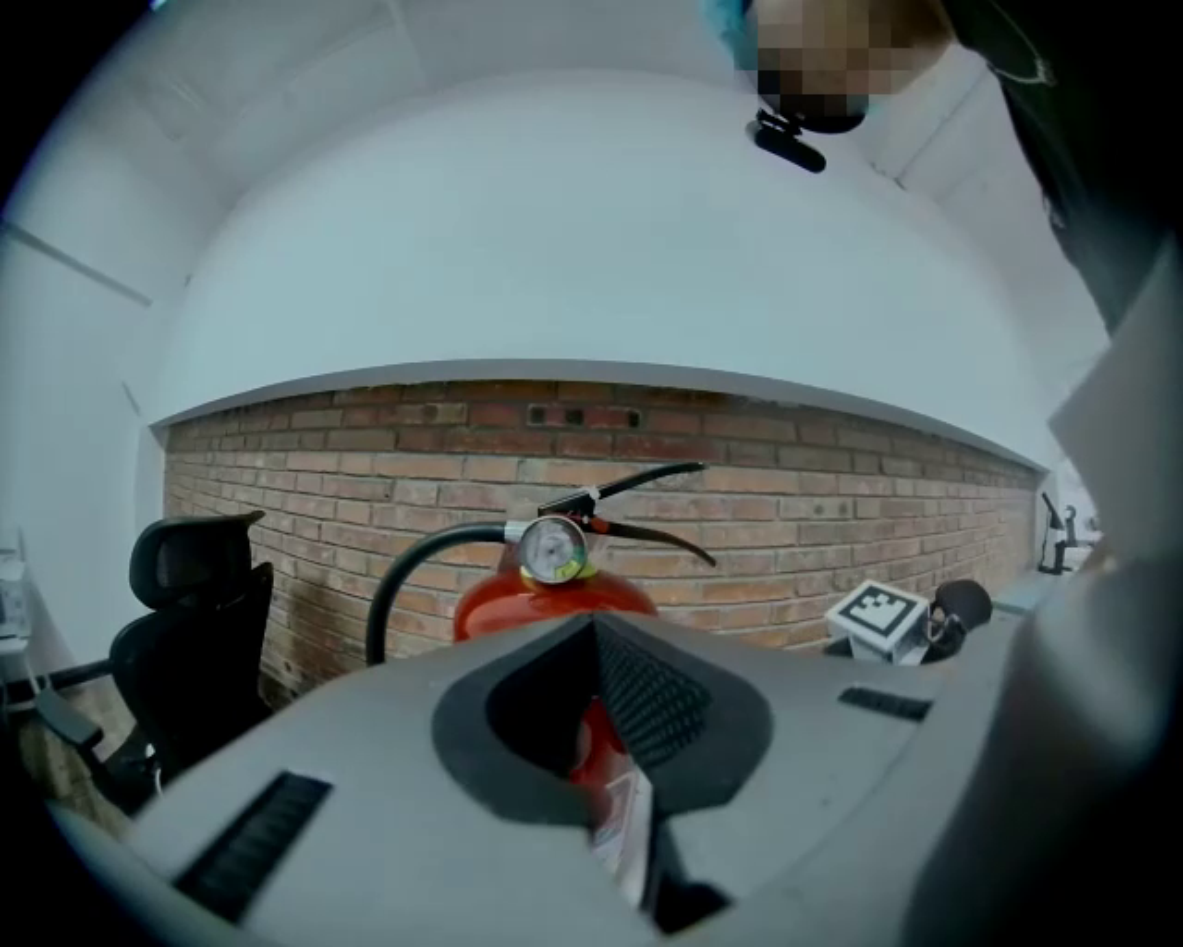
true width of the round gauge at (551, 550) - 3.5cm
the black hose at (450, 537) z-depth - 16.4cm
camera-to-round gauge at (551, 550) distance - 14.7cm
